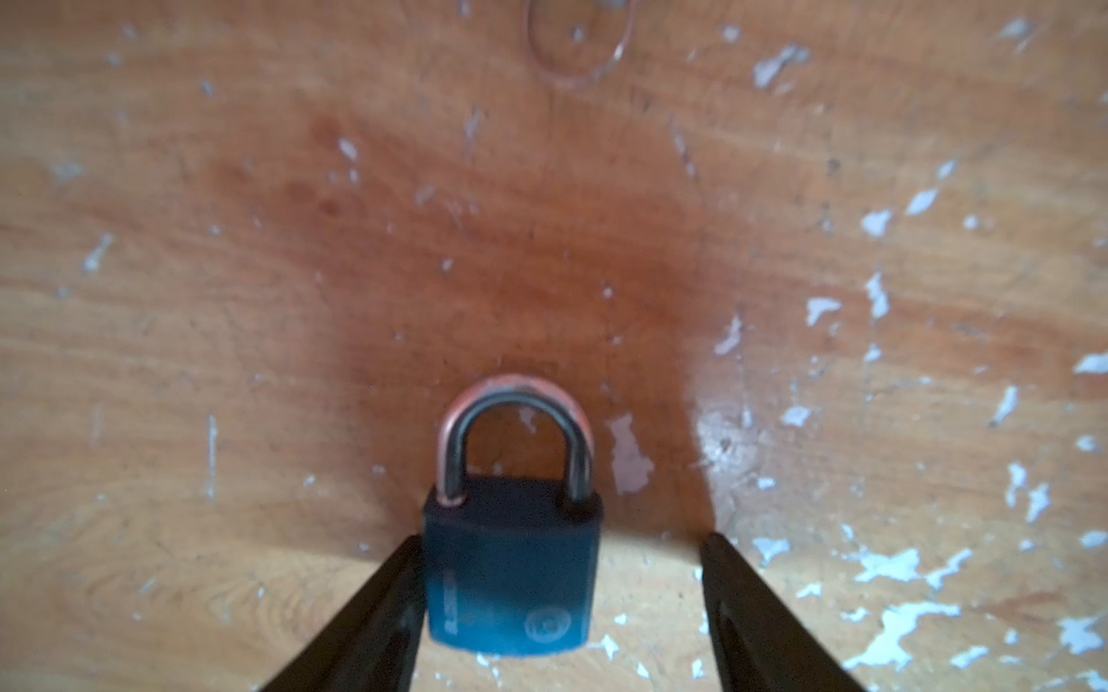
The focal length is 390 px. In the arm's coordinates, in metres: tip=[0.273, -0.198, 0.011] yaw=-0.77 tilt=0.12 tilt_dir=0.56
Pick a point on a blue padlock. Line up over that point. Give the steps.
Blue padlock: pixel (509, 569)
Spot straight below the gripper: (560, 557)
Error right in the image ≈ -0.010 m
Error up in the image ≈ 0.009 m, after correcting for the viewing angle (in raw pixels, the point is below the landing spot)
Image right, in the arm's axes = (cos(yaw), sin(yaw)) = (cos(-0.77), sin(-0.77)) = (0.718, -0.696)
Image up, in the arm's axes = (-sin(yaw), cos(yaw)) = (0.696, 0.718)
Move = error right · image right + error up · image up = -0.010 · (0.718, -0.696) + 0.009 · (0.696, 0.718) = (-0.001, 0.013) m
New position = tip + move = (0.273, -0.198) + (-0.001, 0.013) = (0.272, -0.185) m
Length of the move = √((-0.001)² + 0.013²) = 0.013 m
Already lined up (within 0.02 m)? 0.013 < 0.02, so yes
